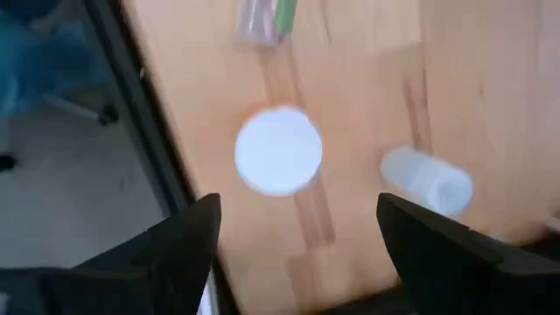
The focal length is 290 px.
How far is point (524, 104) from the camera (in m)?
0.23
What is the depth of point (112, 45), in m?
0.18
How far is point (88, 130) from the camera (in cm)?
66.5
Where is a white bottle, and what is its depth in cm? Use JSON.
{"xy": [436, 184], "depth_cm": 17.2}
